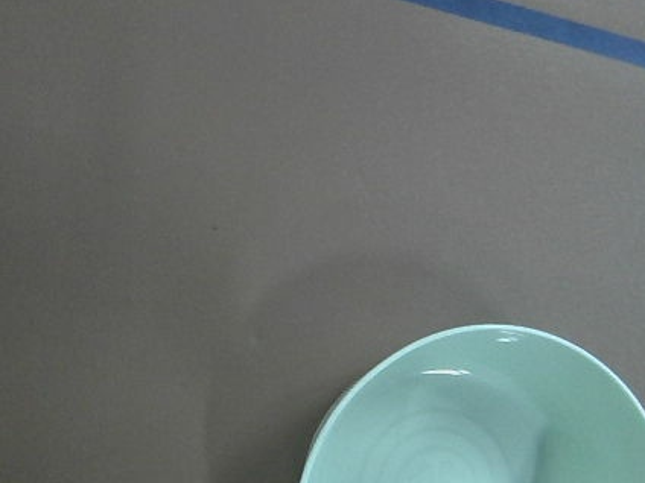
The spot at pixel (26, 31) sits 9 inches from the camera.
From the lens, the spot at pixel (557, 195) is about 11 inches away.
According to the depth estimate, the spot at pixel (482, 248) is 10 inches from the camera.
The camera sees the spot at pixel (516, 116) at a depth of 11 inches.
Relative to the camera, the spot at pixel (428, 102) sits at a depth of 10 inches.
